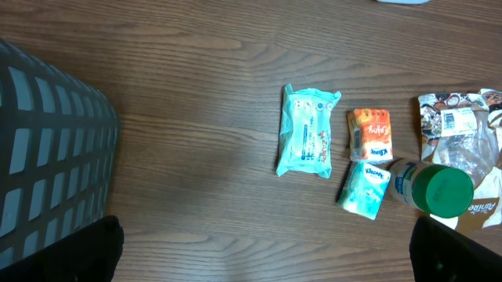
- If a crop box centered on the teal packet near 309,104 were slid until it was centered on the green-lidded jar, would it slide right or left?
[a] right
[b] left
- [a] right
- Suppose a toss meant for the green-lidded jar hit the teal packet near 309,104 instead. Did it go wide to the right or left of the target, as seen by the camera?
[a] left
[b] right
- [a] left
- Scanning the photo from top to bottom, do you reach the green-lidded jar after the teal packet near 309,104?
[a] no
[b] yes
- [b] yes
